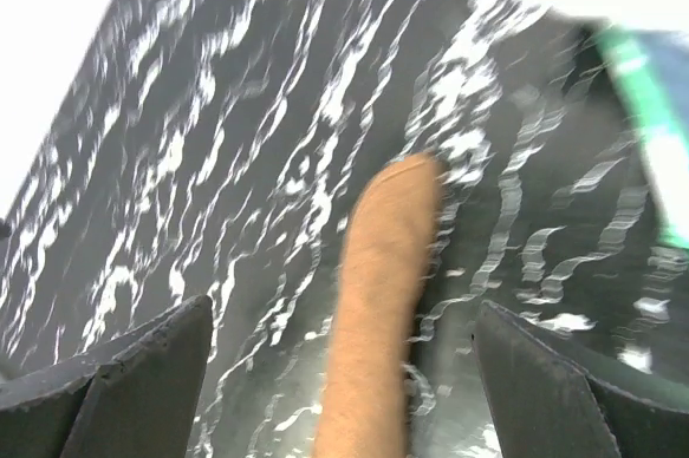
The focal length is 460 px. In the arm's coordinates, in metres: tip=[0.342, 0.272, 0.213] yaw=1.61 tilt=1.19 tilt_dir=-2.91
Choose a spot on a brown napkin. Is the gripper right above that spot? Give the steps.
Brown napkin: at (359, 440)
Spot straight below the gripper: (460, 348)
Offset right in the image ~ -0.055 m
Offset up in the image ~ -0.057 m
Image right, in the arm's axes = (cos(yaw), sin(yaw)) = (cos(1.61), sin(1.61)) = (-0.039, 0.999)
Image up, in the arm's axes = (-sin(yaw), cos(yaw)) = (-0.999, -0.039)
Move = offset right * image right + offset up * image up = -0.055 * (-0.039, 0.999) + (-0.057) * (-0.999, -0.039) = (0.059, -0.053) m
Target = tip + move = (0.342, 0.272) + (0.059, -0.053) = (0.401, 0.219) m
Length of the move = sqrt(0.059**2 + (-0.053)**2) = 0.079 m
Lined up (within 0.02 m)? 0.079 >= 0.02, so no
